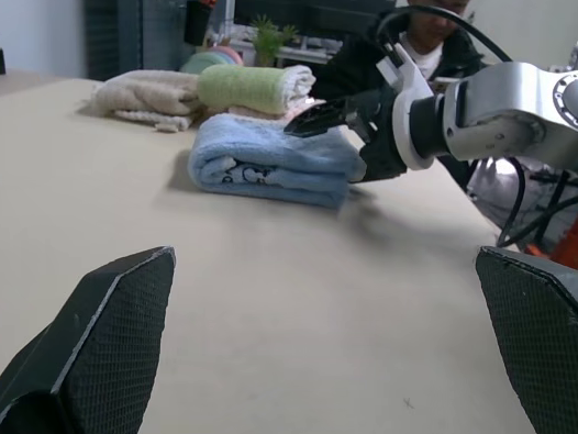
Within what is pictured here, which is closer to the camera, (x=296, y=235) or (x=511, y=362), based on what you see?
(x=511, y=362)

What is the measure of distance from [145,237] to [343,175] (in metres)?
0.180

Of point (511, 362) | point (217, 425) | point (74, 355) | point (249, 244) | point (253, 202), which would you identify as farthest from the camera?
point (253, 202)

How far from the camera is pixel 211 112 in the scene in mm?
596

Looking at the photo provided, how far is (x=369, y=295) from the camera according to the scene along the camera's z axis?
259 mm

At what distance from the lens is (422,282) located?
28.3 cm

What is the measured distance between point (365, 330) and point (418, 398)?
46 mm

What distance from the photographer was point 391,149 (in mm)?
353

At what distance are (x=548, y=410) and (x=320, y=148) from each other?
323mm

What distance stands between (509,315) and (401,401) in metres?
0.117

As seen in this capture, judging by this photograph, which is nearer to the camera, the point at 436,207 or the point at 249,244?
the point at 249,244

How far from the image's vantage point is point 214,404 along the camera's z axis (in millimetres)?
168

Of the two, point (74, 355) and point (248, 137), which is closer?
point (74, 355)

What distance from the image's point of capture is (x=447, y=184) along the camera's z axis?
1.623 feet

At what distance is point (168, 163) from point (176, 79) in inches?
9.53

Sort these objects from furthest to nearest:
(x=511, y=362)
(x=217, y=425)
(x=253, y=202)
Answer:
(x=253, y=202), (x=217, y=425), (x=511, y=362)

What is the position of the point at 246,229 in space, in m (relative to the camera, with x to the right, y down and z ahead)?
(-0.031, 0.009, 0.315)

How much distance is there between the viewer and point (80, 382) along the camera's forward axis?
0.196 ft

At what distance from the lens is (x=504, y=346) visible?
0.088m

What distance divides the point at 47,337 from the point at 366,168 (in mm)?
337

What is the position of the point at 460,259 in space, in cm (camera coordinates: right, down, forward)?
(12.8, 3.2, 32.3)

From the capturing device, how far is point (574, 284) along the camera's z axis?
73mm

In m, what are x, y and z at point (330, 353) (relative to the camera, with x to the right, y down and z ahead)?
(0.020, 0.066, 0.207)
